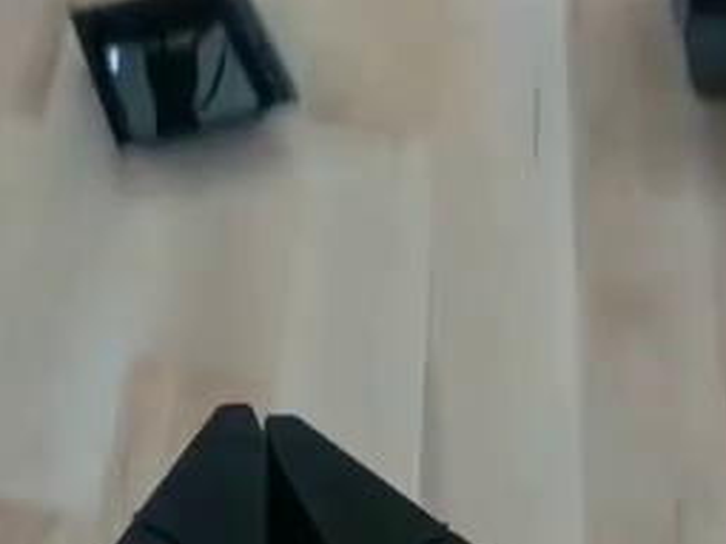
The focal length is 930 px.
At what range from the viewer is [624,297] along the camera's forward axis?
306 mm

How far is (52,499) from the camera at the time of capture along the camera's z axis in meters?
0.241

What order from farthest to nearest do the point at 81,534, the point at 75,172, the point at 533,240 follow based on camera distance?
the point at 533,240, the point at 75,172, the point at 81,534

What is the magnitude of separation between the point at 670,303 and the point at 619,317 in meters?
0.018

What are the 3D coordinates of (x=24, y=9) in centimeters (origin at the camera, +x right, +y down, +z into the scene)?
(-12.1, -9.4, 31.5)

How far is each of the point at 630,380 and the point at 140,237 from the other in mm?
154

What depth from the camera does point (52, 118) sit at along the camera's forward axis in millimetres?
297

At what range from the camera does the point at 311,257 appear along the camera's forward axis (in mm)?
292

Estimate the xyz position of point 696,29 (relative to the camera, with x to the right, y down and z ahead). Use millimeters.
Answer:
(107, -80, 330)

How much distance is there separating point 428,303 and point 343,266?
2.8 cm

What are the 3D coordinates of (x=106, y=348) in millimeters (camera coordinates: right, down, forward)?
(-76, 23, 264)

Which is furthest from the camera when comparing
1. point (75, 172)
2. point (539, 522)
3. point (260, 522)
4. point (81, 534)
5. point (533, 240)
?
point (533, 240)

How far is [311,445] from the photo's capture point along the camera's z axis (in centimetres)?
9.6

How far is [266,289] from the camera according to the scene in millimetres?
284

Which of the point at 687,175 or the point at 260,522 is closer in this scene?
the point at 260,522

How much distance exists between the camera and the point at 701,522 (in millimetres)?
277

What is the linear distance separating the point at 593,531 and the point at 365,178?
0.126 metres

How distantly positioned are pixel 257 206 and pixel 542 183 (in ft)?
0.312

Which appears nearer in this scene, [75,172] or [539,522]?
[539,522]

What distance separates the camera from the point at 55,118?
29.7cm

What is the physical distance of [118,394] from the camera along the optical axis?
0.259 meters

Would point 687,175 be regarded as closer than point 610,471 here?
No
